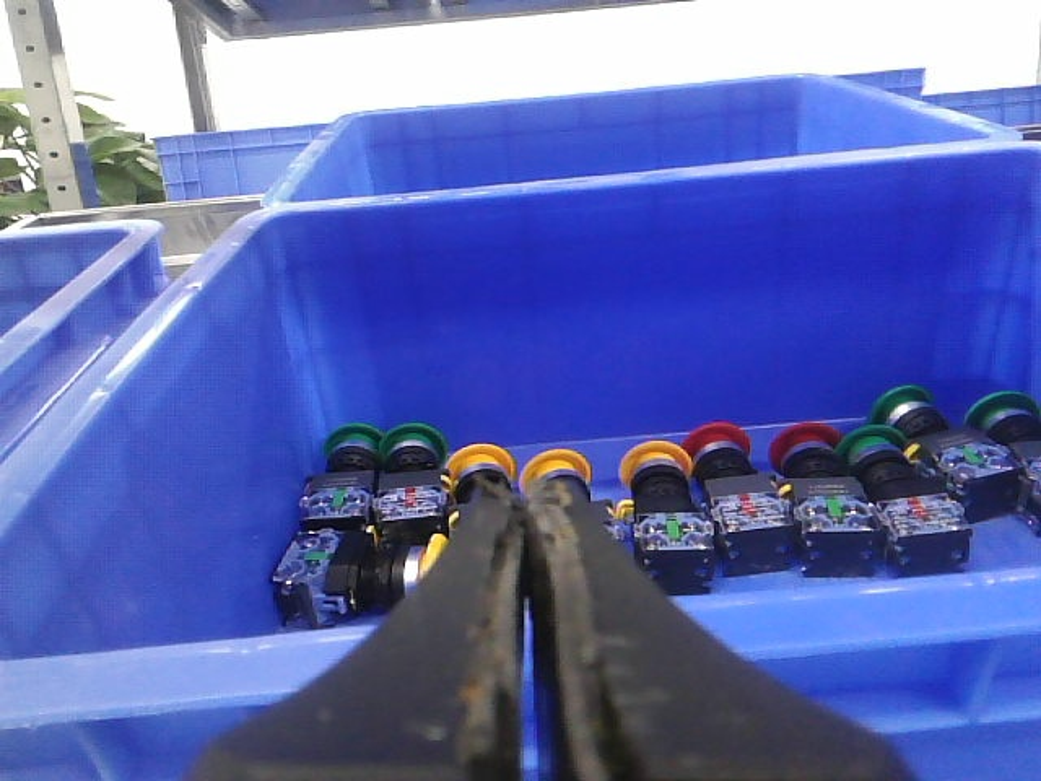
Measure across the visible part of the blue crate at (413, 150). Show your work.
True size ≈ 42.9 cm
Opposite edges: (296, 160), (926, 105)
Apparent size = √((926 - 296)² + (160 - 105)²) = 632 px
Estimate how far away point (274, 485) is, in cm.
37.7
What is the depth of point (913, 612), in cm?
14.6
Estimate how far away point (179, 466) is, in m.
0.281
